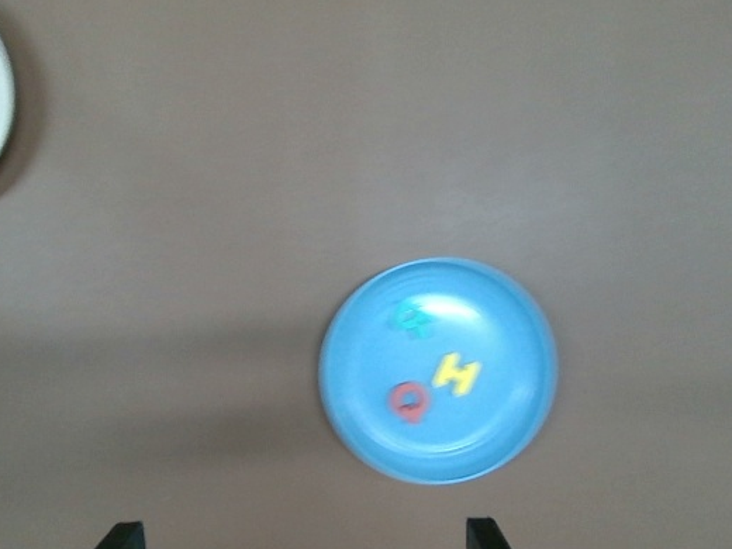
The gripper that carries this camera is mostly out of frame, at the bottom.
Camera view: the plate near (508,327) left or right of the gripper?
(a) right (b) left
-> (a)
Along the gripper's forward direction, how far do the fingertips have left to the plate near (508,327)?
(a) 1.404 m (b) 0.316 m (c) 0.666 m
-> (b)
